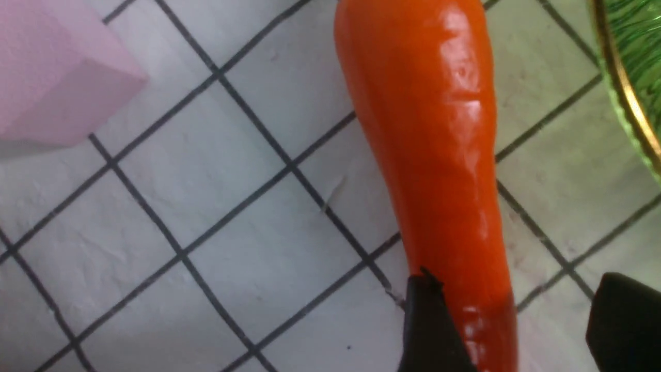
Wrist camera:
**Question:** I want to know how far the point at [311, 308] is from the camera.
(1) 0.16 m
(2) 0.10 m
(3) 0.06 m
**Answer:** 1

**Question:** Along the viewing direction, how far away is the point at [288, 222]?
(1) 0.16 m
(2) 0.28 m
**Answer:** 1

**Question:** From this vantage point, how far off is the point at [443, 139]?
(1) 0.12 m
(2) 0.03 m
(3) 0.05 m
(4) 0.07 m
**Answer:** 1

**Question:** Of the point at [429, 296] and the point at [145, 243], which sits deeper in the scene?
(1) the point at [145, 243]
(2) the point at [429, 296]
**Answer:** 1

**Question:** What distance separates the point at [60, 198] from the camera?
(1) 0.31 m
(2) 0.17 m
(3) 0.56 m
(4) 1.02 m
**Answer:** 2

**Question:** What distance separates the point at [99, 179] from the camera?
(1) 0.17 m
(2) 0.51 m
(3) 0.29 m
(4) 0.88 m
**Answer:** 1

